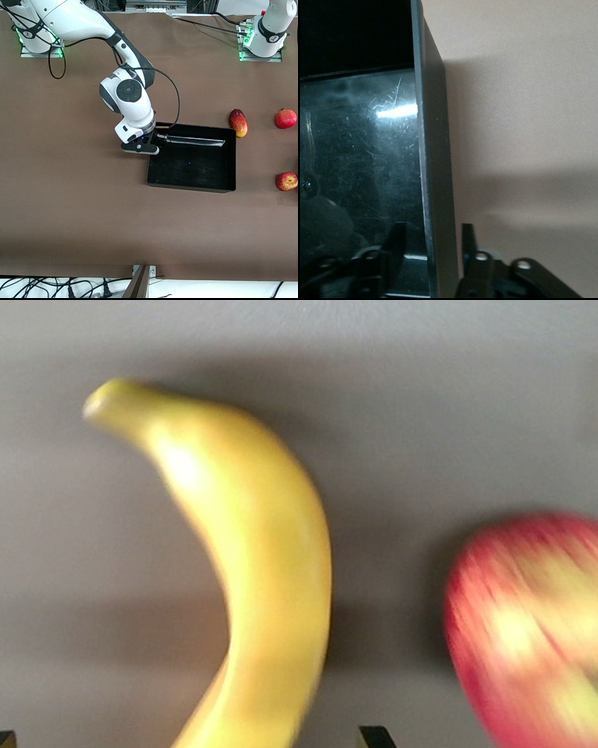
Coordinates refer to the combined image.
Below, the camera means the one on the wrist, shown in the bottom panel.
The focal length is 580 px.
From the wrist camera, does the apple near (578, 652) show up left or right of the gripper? Right
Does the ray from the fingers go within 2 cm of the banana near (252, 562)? No
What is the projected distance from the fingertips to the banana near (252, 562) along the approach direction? Approx. 1.8 cm
